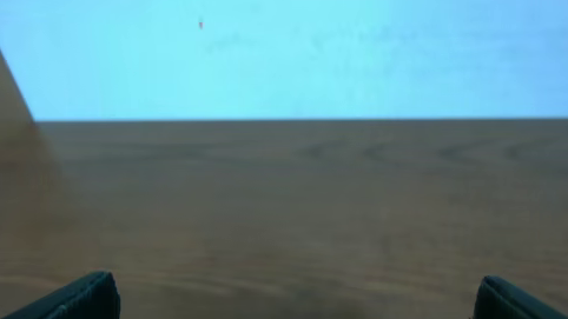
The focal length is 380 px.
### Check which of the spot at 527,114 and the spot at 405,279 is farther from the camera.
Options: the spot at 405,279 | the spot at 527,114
the spot at 527,114

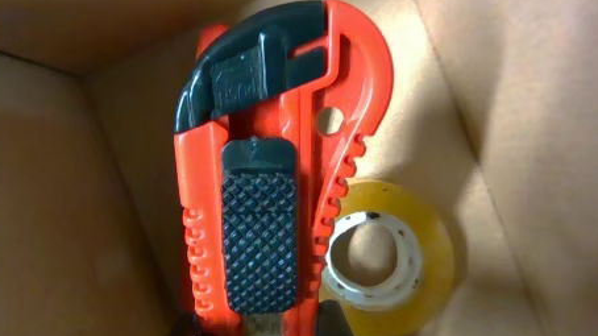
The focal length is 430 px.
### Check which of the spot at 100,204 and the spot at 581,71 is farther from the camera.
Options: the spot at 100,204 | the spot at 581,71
the spot at 100,204

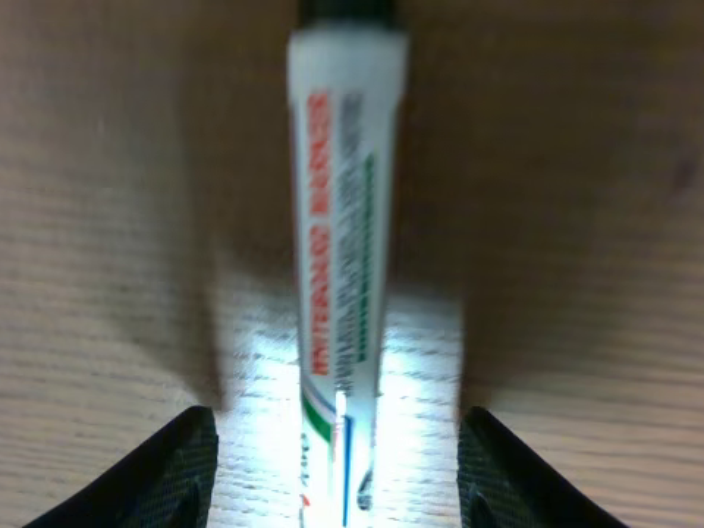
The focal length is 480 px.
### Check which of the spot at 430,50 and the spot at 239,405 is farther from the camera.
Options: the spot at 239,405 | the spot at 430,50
the spot at 239,405

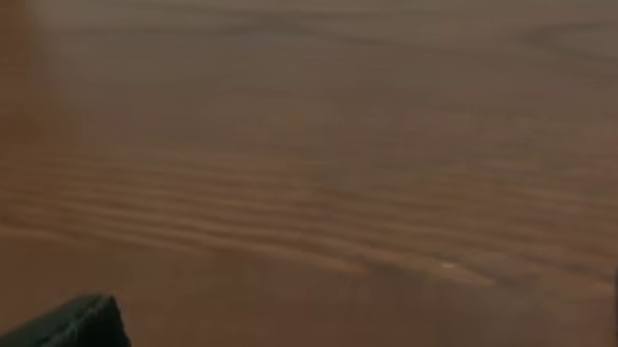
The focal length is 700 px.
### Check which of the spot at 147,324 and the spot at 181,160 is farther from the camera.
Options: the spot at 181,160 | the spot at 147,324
the spot at 181,160

